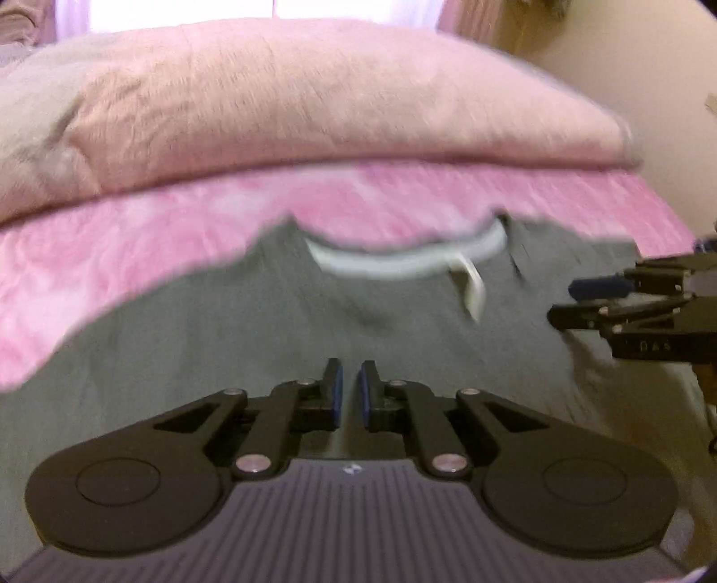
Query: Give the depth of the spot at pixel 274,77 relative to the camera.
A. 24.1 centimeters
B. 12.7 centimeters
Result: A
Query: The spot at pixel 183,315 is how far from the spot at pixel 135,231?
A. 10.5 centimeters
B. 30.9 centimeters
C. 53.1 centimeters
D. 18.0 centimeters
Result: A
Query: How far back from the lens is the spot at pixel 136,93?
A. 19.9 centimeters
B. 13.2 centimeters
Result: A
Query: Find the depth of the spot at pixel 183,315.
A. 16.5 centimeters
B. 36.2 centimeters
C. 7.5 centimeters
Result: A
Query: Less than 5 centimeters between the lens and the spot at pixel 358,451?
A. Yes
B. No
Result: B
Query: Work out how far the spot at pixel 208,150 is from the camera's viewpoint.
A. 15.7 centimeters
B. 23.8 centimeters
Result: B
